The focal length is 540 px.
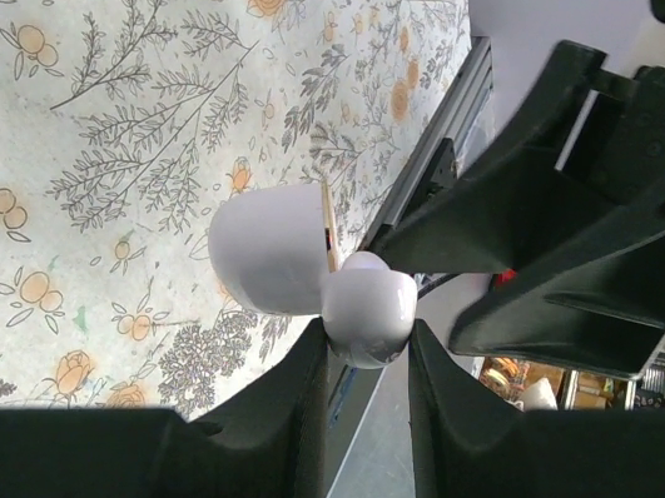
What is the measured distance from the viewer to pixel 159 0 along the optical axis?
0.846ft

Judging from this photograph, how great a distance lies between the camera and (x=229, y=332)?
13.33 inches

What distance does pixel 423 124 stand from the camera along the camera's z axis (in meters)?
0.578

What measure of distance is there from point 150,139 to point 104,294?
0.076m

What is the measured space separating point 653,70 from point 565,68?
33 mm

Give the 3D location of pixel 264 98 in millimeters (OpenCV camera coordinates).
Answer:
(-40, -92, 335)

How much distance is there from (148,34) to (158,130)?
0.043 meters

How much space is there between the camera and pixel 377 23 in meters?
0.449

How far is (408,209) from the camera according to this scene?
1.808 ft

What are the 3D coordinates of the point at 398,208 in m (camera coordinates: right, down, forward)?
(0.068, -0.041, 0.539)

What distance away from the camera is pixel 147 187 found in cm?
26.8

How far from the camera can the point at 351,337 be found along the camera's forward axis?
117mm

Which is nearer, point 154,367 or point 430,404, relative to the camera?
point 430,404

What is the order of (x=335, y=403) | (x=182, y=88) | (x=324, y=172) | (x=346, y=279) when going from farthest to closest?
1. (x=335, y=403)
2. (x=324, y=172)
3. (x=182, y=88)
4. (x=346, y=279)

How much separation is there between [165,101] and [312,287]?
0.593 ft

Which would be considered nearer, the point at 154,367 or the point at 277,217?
the point at 277,217

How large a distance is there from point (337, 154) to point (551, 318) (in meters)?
0.276

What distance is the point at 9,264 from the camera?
0.216 metres

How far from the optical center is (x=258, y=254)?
0.123 m

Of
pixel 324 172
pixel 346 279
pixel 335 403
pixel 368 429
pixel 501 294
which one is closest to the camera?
pixel 346 279

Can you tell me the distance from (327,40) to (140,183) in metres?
0.192

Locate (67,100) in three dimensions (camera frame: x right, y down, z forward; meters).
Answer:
(-0.106, -0.059, 0.226)

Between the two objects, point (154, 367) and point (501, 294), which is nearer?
point (501, 294)
